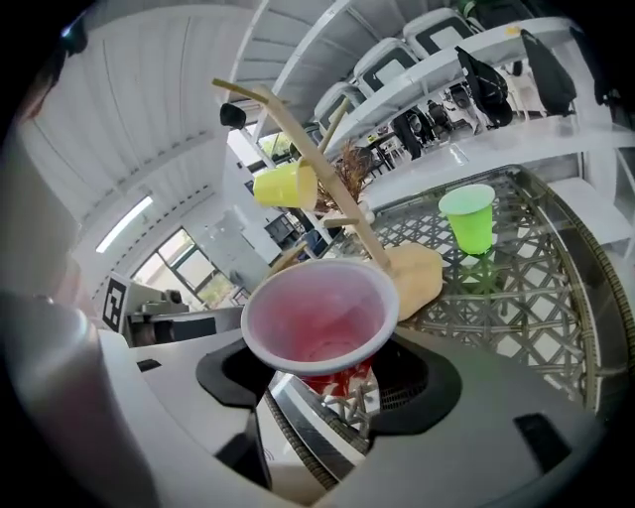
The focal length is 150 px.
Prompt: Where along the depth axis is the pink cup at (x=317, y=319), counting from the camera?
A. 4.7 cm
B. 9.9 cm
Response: B

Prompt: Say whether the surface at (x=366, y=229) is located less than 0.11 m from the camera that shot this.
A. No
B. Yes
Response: A

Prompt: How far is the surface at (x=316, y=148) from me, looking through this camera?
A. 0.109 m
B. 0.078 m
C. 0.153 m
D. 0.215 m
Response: C

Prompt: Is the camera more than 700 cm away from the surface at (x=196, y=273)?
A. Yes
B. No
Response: B

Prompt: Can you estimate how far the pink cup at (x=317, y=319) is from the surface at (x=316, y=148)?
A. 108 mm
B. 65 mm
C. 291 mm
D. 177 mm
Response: D

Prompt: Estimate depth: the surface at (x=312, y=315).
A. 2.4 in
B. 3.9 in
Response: B

